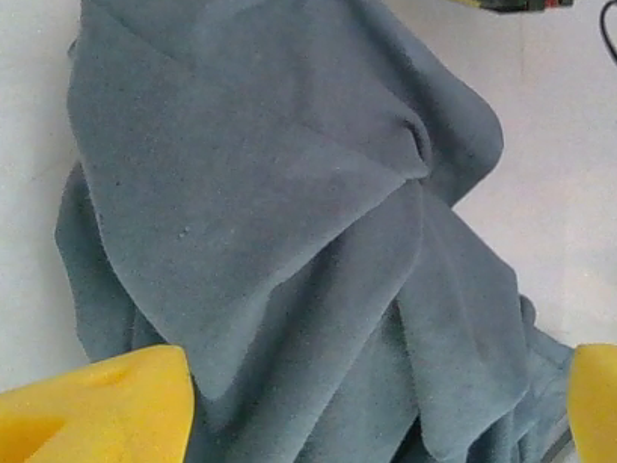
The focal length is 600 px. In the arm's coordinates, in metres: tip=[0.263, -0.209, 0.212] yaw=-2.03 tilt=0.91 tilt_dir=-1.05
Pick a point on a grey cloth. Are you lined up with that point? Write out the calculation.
Grey cloth: at (281, 151)
Spot straight below the gripper: (109, 340)
Offset right in the picture: about 0.028 m
Offset up in the picture: about 0.063 m
Picture right, in the arm's axes = (cos(yaw), sin(yaw)) = (cos(-2.03), sin(-2.03)) = (-0.443, -0.896)
Picture up, in the arm's axes = (-sin(yaw), cos(yaw)) = (0.896, -0.443)
Move = offset right * picture right + offset up * picture up = 0.028 * (-0.443, -0.896) + 0.063 * (0.896, -0.443) = (0.044, -0.053) m
Target = tip + move = (0.263, -0.209) + (0.044, -0.053) = (0.307, -0.262) m
Distance to move = sqrt(0.044^2 + (-0.053)^2) = 0.069 m
Lined up (within 0.02 m)? 0.069 >= 0.02, so no
